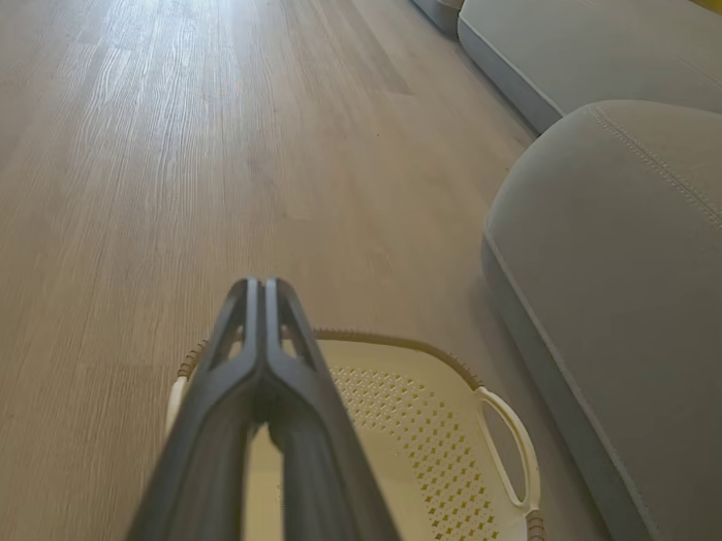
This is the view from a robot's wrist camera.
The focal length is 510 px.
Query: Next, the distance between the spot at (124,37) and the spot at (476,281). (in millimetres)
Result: 1031
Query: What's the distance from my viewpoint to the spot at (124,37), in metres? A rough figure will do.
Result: 1.17
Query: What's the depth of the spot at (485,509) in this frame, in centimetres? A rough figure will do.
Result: 49
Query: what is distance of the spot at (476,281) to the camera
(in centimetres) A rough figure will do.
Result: 89
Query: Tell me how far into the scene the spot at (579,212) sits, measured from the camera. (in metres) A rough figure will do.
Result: 0.63
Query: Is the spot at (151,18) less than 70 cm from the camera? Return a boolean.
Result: false
